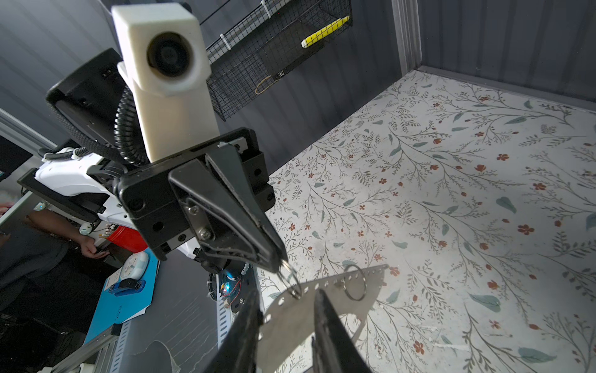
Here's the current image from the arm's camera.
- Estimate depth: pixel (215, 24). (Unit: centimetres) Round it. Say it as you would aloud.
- Fifty-one centimetres
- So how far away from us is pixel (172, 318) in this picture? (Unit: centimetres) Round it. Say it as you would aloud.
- Fifty-eight centimetres
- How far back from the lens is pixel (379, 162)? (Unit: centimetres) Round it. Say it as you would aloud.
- Fifty-four centimetres
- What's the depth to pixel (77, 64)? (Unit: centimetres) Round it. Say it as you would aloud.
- Forty-eight centimetres
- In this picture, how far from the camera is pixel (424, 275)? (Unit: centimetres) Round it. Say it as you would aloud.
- Thirty-five centimetres
